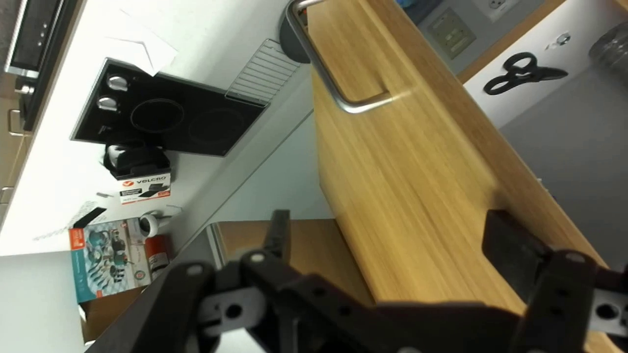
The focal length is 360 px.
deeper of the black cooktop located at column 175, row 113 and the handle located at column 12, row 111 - the handle
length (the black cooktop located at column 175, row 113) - 0.471 m
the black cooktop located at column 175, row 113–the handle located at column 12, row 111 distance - 0.671 m
